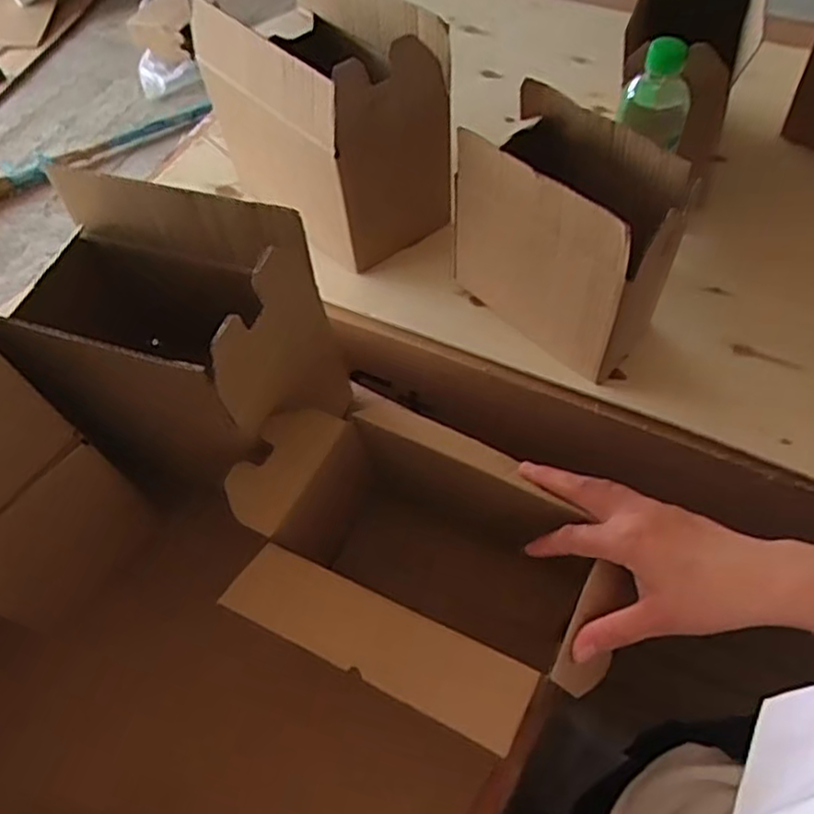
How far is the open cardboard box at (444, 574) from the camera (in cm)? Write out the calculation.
Endpoints: (230, 471), (606, 675)
Physical size ≈ 29.5 cm
Apparent size = √((606 − 230)² + (675 − 471)²) = 428 px
Focal length ≈ 710 px
Depth = focal length × physical size ÷ apparent size = 710 × 29.5 ÷ 428 = 48.9 cm
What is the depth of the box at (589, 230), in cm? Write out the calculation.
Endpoints: (457, 132), (677, 251)
Physical size ≈ 22.7 cm
Apparent size = √((677 − 457)² + (251 − 132)²) = 250 px
Depth = focal length × physical size ÷ apparent size = 710 × 22.7 ÷ 250 = 64.5 cm
